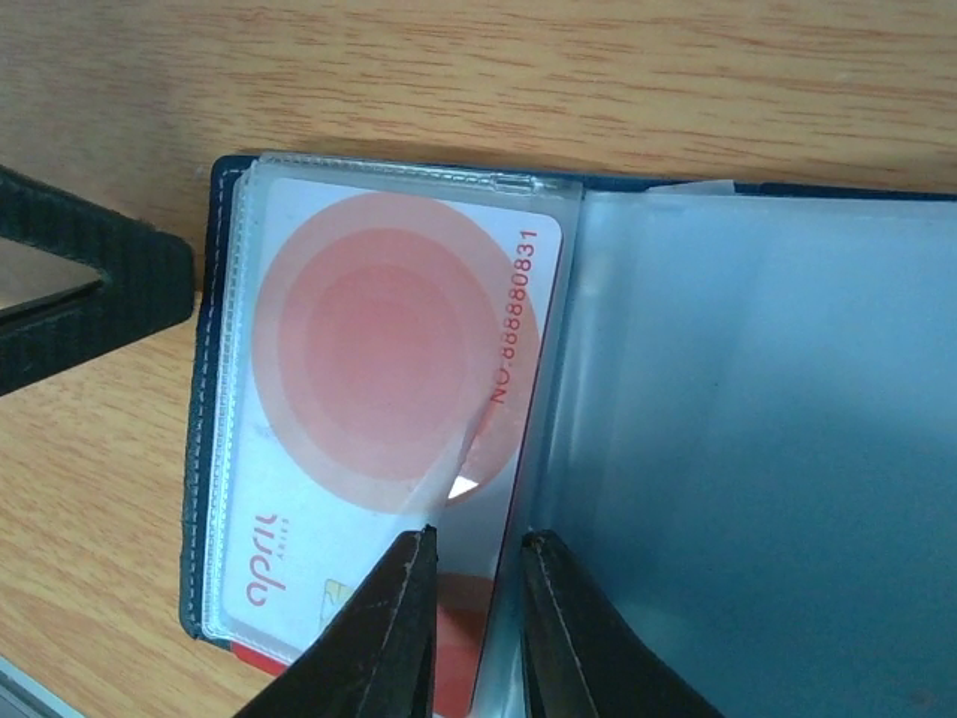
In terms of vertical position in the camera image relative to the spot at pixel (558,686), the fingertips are further up.
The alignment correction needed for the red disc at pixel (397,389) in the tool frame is 1 inch left and 1 inch up.
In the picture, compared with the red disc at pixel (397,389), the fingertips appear lower.
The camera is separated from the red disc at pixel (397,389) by 4 inches.
